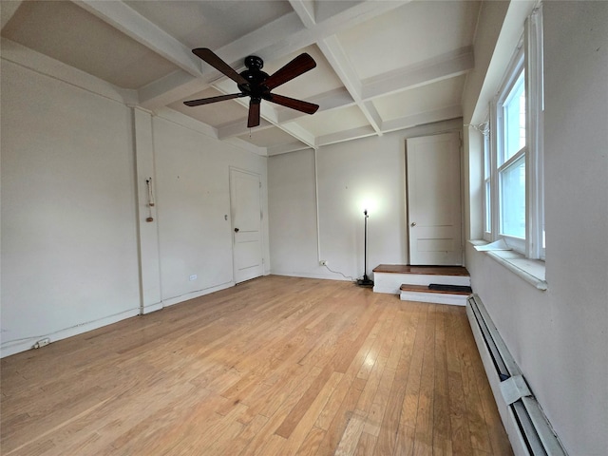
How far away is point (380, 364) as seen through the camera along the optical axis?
182 centimetres

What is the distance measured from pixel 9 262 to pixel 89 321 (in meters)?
0.95

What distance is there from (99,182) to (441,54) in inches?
163

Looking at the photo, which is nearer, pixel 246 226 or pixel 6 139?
pixel 6 139

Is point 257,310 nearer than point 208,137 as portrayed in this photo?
Yes

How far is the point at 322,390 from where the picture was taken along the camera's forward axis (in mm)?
1545

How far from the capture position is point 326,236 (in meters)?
4.84

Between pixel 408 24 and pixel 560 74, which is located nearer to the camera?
pixel 560 74

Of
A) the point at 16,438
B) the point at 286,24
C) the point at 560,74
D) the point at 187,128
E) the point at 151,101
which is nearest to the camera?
the point at 560,74

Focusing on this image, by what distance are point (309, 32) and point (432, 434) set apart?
2.89 m

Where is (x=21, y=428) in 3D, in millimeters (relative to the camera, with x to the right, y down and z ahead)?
(-1624, 1154, 1334)

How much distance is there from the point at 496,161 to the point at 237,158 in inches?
160

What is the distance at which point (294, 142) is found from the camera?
4.89 meters

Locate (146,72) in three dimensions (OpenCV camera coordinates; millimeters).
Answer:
(-1812, -1790, 2676)

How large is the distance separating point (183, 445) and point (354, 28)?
10.7 ft

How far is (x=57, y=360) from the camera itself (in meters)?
2.06

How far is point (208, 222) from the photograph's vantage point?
4.08m

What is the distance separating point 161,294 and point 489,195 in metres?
4.40

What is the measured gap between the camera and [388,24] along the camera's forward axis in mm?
2080

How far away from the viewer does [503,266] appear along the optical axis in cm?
151

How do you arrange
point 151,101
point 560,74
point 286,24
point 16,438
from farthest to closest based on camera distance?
point 151,101
point 286,24
point 16,438
point 560,74

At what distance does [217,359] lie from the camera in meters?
1.97

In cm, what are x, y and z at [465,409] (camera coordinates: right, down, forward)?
(94, 106, 135)
